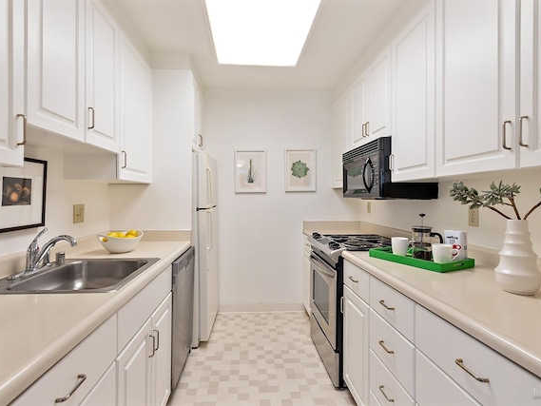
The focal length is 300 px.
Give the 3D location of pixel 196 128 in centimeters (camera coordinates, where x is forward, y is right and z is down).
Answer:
(265, -67, -66)

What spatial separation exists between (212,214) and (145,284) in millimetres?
1467

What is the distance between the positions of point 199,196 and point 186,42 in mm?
1201

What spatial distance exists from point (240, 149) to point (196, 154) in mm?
850

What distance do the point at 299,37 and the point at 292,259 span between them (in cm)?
217

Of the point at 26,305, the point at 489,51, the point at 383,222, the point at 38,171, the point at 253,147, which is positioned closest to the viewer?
the point at 26,305

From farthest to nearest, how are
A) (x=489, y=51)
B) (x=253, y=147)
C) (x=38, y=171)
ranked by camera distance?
(x=253, y=147)
(x=38, y=171)
(x=489, y=51)

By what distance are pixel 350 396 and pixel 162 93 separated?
8.59ft

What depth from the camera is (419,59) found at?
1674mm

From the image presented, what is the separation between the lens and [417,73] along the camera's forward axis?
5.57 ft

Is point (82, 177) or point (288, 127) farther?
point (288, 127)

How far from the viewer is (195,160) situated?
97.3 inches

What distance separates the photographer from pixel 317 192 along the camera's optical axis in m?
3.34

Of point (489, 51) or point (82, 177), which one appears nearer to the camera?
point (489, 51)

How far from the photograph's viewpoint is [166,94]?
96.3 inches

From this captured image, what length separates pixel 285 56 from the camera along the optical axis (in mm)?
2514

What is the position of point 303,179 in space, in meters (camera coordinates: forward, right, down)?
(3.33, 0.37, -0.26)

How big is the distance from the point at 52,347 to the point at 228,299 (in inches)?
105

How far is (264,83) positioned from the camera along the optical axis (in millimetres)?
3130

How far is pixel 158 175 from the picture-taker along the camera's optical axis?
96.2 inches

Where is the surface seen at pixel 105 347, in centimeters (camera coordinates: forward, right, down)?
(98, -56, 48)

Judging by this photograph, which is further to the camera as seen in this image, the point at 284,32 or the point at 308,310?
the point at 308,310

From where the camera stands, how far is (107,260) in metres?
1.71
